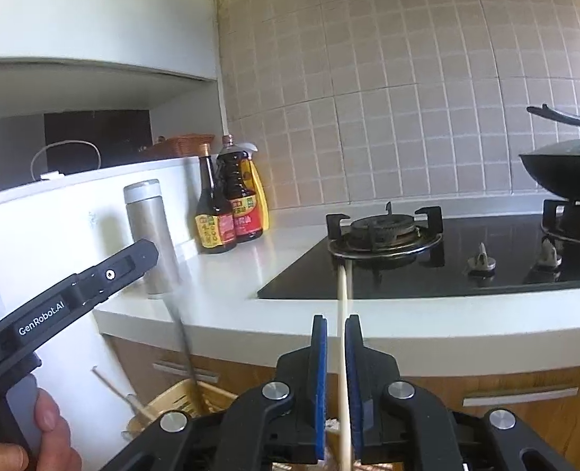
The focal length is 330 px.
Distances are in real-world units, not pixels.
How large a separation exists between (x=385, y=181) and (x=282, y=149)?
1.043ft

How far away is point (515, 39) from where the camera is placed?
1.930ft

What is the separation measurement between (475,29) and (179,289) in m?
0.931

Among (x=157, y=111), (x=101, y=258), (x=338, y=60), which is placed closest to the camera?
(x=101, y=258)

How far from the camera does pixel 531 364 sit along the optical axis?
24.0cm

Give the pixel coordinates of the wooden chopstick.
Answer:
[344,380]

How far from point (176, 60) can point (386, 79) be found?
0.579 metres

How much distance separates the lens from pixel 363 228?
599 millimetres

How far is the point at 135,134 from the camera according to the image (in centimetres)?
104.8

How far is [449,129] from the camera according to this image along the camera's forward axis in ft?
2.424

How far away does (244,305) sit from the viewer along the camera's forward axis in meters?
0.447

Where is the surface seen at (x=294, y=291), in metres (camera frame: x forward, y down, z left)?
(0.461, 0.079, -0.006)

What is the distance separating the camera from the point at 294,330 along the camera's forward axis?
353 millimetres

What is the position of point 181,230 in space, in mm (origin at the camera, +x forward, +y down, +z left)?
(802, -14, 278)

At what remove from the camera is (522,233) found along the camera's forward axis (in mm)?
500

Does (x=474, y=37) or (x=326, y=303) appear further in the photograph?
(x=474, y=37)

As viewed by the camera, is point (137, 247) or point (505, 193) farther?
point (505, 193)

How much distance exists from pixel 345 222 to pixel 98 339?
561mm
